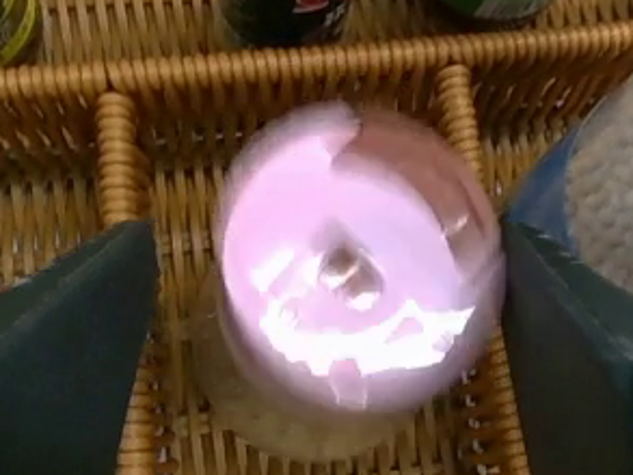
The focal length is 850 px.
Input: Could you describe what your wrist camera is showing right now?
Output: I'm looking down into a woven basket split into compartments, with a shiny pink-topped container between my two dark gripper fingers. Parts of other items show at the edges, including dark ones along the top and a bumpy, pale one with some blue on the right. The picture is a little blurry.
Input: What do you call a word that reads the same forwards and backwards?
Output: A palindrome
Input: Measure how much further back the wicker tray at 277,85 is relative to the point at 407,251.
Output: Roughly 0.078 m farther from the camera.
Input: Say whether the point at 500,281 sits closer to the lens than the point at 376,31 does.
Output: yes
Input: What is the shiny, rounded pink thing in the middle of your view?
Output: It looks like a glossy pink lid on top of a see-through container.
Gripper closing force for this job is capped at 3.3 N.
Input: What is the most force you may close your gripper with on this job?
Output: My closing force is capped at 3.3 N.
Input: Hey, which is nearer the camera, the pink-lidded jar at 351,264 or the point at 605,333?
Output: Pretty sure it's the point at 605,333.
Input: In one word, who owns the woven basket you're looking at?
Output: Unknown
